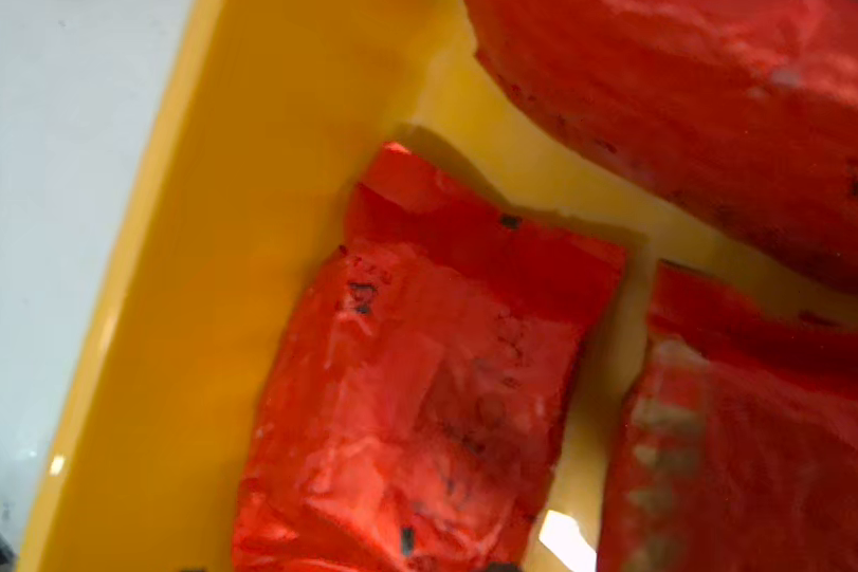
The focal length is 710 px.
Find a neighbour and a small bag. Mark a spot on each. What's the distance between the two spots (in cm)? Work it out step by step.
Neighbour: pixel (851, 568), depth ≈ 9.8 cm
Small bag: pixel (423, 417), depth ≈ 13.4 cm
Gap across the image ≈ 5.5 cm
Depth gap = 13.4 − 9.8 = 3.6 cm
Total distance = √(gap across the image² + depth gap²) = √(5.5² + 3.6²) = 6.6 cm
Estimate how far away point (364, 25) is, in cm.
13.9
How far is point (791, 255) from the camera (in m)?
0.109
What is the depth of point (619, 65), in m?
0.094
